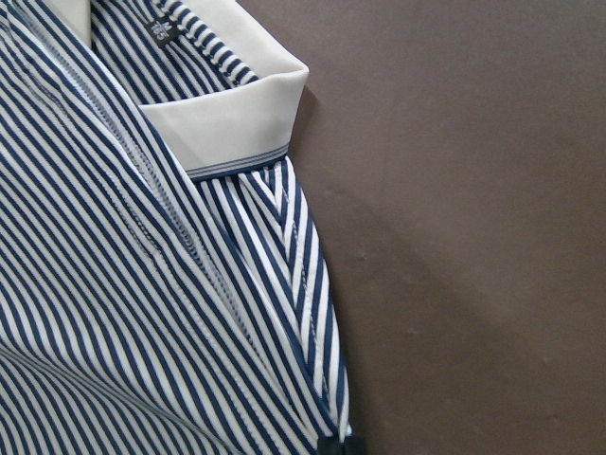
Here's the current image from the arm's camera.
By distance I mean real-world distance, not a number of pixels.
Operator: Can you measure pixel 451,407 to pixel 69,301?
Robot: 0.184 metres
Operator: Depth of pixel 69,301 from the viewer?
Robot: 0.210 metres
Operator: Estimate how far from the lens pixel 463,125 is.
Robot: 0.203 metres
Operator: Not the pixel distance, the real one: how far is pixel 370,428 from pixel 311,262?
Robot: 0.080 metres
Operator: From where this photo was taken, how far away is pixel 370,428?
Robot: 0.199 metres
Operator: what is distance of pixel 407,182 to the camera
Robot: 0.205 metres
